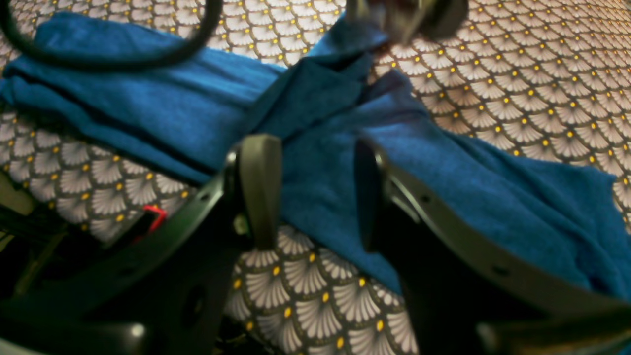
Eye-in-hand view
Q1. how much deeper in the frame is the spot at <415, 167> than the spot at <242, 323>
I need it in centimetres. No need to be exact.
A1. 3 cm.

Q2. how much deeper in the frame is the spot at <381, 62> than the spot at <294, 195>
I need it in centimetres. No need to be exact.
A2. 8 cm.

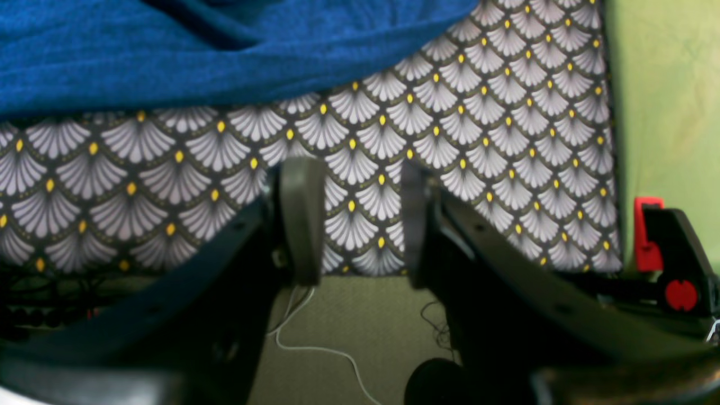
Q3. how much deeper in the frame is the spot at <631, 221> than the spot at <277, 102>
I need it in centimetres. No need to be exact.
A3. 4 cm.

